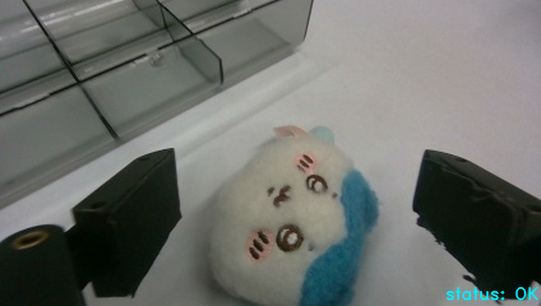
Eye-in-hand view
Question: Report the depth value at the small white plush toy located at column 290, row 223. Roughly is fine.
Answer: 9 cm

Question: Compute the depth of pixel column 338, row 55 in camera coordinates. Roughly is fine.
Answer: 18 cm

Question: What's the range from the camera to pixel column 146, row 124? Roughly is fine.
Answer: 14 cm

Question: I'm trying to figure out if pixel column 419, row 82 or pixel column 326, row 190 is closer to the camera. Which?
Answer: pixel column 326, row 190

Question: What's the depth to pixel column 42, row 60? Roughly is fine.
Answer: 15 cm

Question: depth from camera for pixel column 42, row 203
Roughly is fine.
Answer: 12 cm

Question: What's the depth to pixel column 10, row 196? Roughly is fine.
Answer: 12 cm

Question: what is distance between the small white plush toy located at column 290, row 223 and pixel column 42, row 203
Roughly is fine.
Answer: 11 cm

